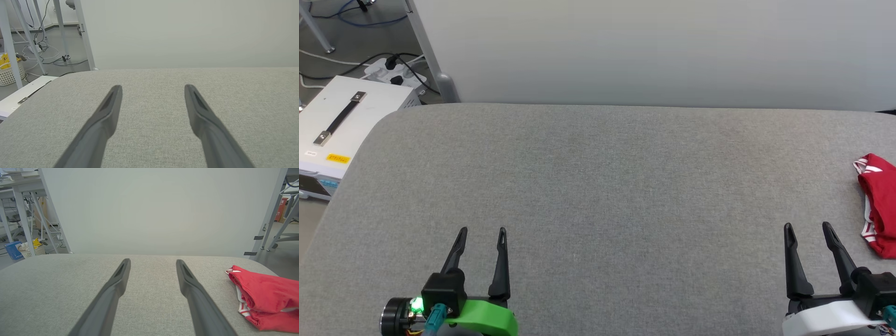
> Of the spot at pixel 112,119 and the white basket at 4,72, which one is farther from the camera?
The white basket at 4,72.
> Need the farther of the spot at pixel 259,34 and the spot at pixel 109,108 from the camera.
The spot at pixel 259,34.
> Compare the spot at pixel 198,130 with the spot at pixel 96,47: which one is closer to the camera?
The spot at pixel 198,130.
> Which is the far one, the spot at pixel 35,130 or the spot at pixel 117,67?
The spot at pixel 117,67.
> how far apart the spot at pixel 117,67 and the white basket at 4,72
106.8 cm.
